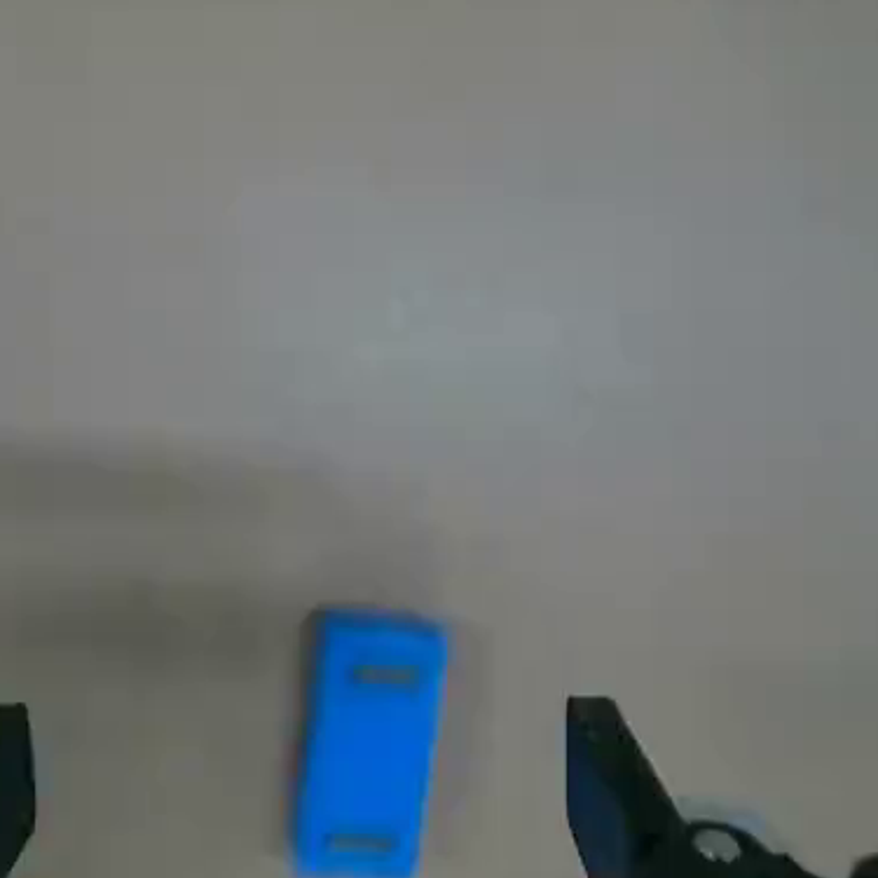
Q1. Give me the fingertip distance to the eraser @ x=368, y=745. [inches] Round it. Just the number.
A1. 10

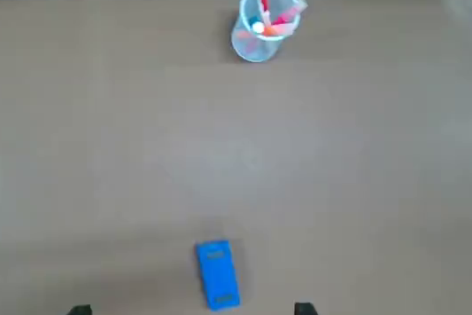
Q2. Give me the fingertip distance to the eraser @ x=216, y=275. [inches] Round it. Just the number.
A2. 16

